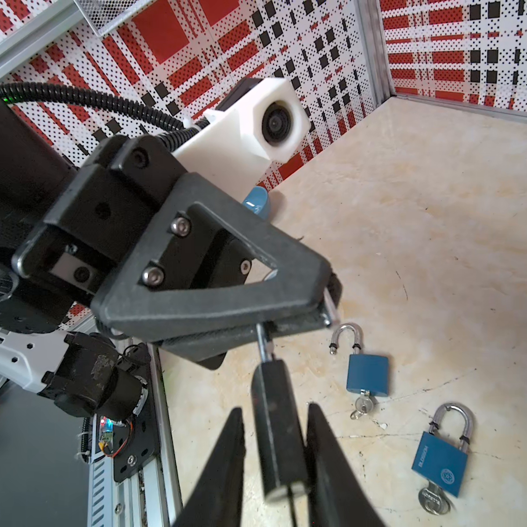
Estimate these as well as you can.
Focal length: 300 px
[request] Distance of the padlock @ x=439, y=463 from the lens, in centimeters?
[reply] Close to 26.3 centimeters.
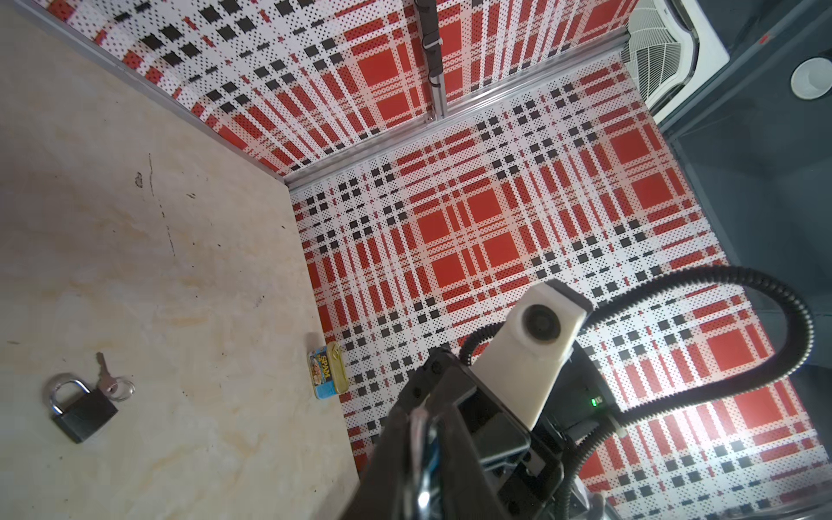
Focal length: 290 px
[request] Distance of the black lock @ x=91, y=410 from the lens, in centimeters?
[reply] Close to 25.8 centimeters.
